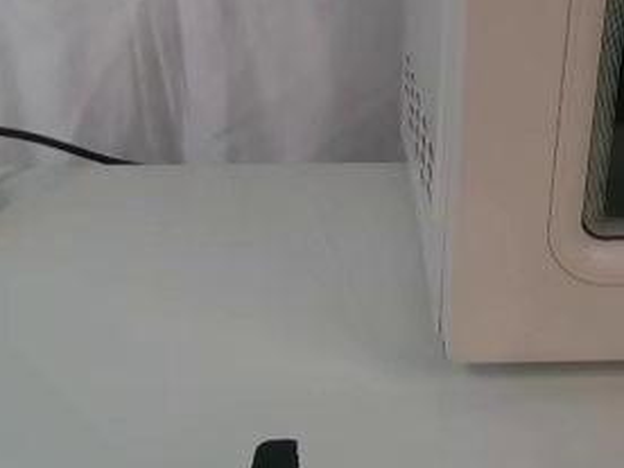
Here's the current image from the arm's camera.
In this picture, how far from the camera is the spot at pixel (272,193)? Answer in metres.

The estimated depth of the spot at pixel (272,193) from the camera is 0.595 metres.

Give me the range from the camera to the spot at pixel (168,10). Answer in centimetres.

From the viewpoint of this photo, the spot at pixel (168,10) is 65.3 centimetres away.

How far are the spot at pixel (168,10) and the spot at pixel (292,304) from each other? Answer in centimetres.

Going straight from the spot at pixel (168,10) to the spot at pixel (292,304) covers 28.8 centimetres.

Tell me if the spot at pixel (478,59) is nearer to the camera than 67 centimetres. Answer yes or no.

Yes

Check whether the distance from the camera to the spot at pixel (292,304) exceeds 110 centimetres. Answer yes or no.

No

